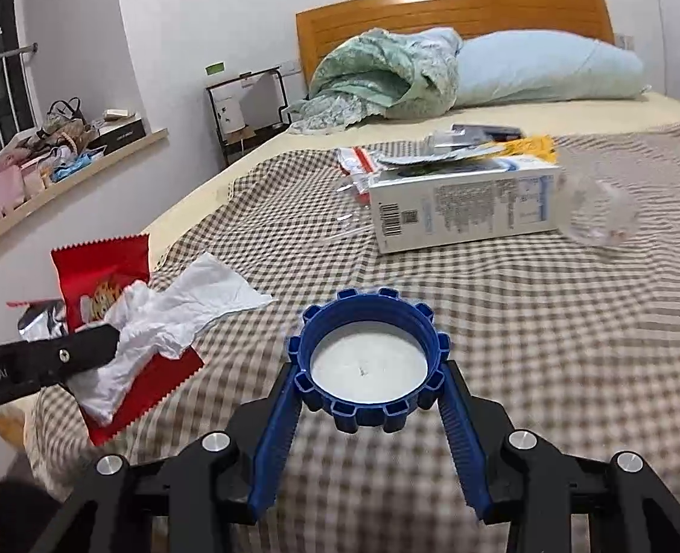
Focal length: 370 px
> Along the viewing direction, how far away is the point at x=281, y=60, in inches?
70.2
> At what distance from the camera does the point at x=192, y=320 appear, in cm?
15.2
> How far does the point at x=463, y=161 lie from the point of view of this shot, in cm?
34.5
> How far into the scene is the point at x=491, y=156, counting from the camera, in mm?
353
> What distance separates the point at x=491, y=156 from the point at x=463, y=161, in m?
0.038
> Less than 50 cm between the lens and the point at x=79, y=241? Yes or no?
no
